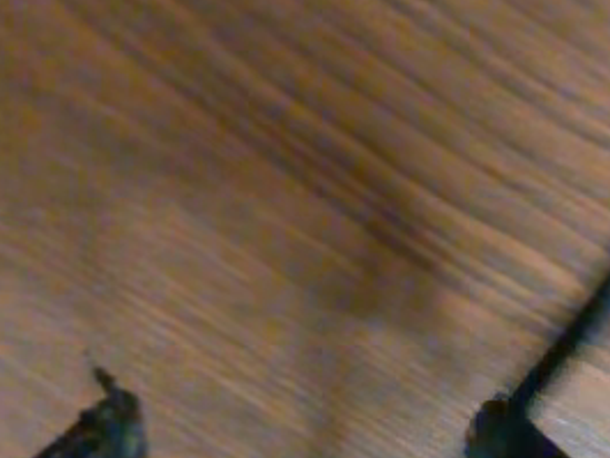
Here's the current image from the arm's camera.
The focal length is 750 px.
> What distance is the spot at <261, 49> from the camera at?
109 millimetres
> Tell me how far into the scene the spot at <537, 100> sits, measured from the camera.
108 millimetres
> Range to the spot at <369, 272>?
113 millimetres
> Estimate depth: the spot at <178, 187>.
113 millimetres
